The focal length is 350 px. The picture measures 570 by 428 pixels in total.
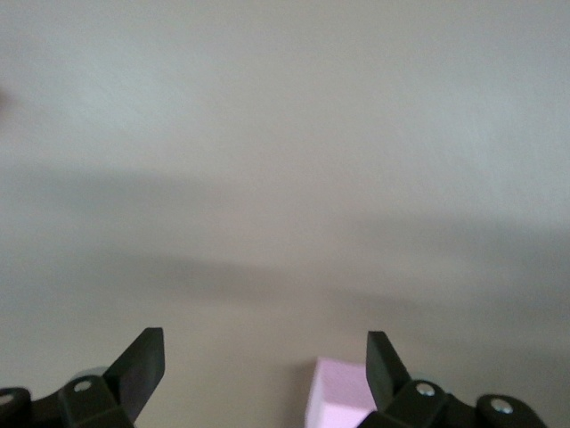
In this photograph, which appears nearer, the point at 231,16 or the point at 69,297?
the point at 231,16

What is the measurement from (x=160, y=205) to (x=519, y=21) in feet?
1.040

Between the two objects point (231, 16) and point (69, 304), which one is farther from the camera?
point (69, 304)

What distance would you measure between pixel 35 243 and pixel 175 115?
0.572ft

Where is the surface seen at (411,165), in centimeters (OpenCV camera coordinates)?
(10.0, -4.2, 27.9)

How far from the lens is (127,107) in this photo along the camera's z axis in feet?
0.929

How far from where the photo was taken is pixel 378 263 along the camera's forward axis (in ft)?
0.967

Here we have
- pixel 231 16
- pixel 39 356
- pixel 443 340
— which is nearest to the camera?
pixel 231 16

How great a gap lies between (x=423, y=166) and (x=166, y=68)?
0.727ft

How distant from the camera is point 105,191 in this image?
0.972ft

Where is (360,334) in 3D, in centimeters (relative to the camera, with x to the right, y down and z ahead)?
(6.5, 10.4, 30.7)

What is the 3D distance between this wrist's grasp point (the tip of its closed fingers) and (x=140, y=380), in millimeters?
58

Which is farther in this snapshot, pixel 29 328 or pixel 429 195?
pixel 29 328

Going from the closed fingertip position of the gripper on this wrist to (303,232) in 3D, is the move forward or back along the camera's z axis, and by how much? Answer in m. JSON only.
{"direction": "forward", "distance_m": 0.129}

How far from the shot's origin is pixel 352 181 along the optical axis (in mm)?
284

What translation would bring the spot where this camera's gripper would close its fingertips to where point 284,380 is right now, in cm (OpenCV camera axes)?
(0.7, 8.8, 15.4)

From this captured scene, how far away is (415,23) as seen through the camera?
26.1 centimetres

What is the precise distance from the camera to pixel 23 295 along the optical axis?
317mm

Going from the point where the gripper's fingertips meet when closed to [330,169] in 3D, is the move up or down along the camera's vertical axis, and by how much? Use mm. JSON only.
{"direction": "up", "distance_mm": 101}

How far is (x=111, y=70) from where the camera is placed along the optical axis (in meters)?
0.279

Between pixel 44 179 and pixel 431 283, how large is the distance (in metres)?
0.347

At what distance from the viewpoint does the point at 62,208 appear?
0.986ft

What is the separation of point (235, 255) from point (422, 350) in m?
0.187

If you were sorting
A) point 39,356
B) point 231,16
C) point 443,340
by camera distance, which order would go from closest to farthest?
1. point 231,16
2. point 443,340
3. point 39,356

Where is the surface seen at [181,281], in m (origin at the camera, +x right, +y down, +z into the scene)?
(-0.095, 0.056, 0.307)

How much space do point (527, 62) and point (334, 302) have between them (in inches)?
9.59

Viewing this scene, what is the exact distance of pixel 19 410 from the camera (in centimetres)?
9.4
